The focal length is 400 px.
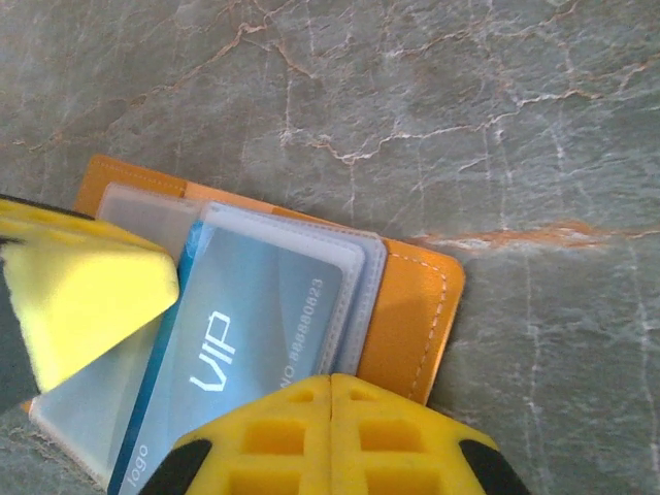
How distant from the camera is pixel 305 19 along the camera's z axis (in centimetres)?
13.3

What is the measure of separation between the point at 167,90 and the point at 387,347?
139mm

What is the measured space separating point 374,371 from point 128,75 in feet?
0.568

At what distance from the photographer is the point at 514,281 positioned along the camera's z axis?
8.6 cm

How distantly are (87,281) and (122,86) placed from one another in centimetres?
12.6

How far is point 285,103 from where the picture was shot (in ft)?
0.427

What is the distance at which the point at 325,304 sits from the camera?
0.094m

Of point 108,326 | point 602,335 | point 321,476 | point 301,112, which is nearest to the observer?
point 321,476

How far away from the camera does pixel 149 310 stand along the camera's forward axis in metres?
0.107

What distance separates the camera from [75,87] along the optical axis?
20.5 cm

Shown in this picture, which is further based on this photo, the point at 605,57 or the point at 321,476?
the point at 605,57

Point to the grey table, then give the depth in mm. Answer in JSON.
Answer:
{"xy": [464, 124], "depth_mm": 99}

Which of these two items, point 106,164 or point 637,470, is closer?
point 637,470

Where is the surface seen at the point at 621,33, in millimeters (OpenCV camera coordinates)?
(62, -45, 86)

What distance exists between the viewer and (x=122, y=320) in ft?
0.334

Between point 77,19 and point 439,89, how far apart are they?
0.221 meters

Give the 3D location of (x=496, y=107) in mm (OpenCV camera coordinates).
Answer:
(39, -33, 96)

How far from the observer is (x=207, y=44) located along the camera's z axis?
15.7cm
